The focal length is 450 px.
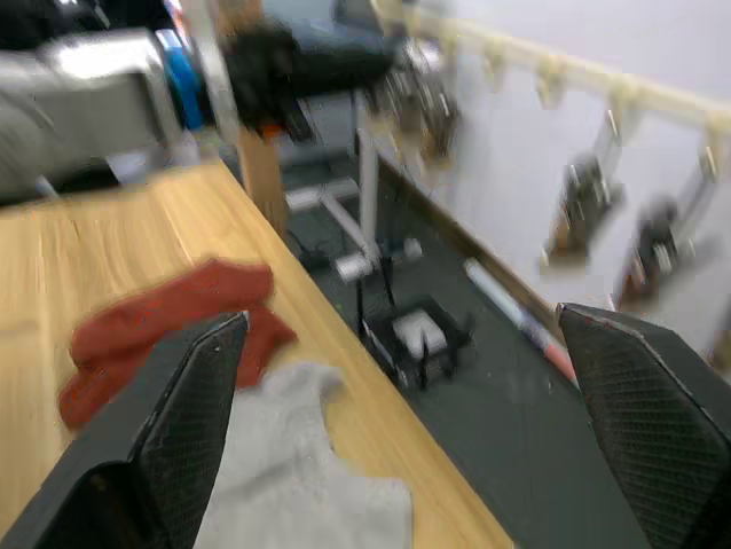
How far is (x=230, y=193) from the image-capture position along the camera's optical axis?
616 mm

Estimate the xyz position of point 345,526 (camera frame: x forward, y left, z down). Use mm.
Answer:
(289, 13, 163)

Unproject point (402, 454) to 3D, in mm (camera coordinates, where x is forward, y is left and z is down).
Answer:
(331, -28, 133)

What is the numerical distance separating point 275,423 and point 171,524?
28.9 cm

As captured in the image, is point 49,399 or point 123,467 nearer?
point 123,467

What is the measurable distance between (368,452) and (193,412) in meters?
0.283

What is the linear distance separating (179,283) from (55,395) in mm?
145

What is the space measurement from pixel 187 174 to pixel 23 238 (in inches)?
8.66

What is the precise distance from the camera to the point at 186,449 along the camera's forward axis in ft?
0.229

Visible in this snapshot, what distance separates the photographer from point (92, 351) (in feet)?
1.275

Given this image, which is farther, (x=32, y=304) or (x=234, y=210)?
(x=234, y=210)

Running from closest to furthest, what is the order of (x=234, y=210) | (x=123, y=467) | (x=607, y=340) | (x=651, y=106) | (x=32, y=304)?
(x=123, y=467), (x=607, y=340), (x=32, y=304), (x=234, y=210), (x=651, y=106)

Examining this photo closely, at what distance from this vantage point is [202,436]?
0.076 meters

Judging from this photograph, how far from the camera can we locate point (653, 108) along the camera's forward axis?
805 mm

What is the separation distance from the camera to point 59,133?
23.1 centimetres

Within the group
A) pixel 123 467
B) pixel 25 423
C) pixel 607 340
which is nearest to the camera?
pixel 123 467

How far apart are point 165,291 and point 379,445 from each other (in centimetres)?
26.5

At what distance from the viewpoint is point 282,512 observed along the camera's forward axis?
0.295 m

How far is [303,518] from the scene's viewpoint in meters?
0.293

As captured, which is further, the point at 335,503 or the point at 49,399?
the point at 49,399

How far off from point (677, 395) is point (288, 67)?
249mm

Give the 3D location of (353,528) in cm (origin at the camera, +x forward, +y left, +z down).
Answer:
(28.8, 0.8, 16.4)

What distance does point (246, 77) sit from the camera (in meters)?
0.253
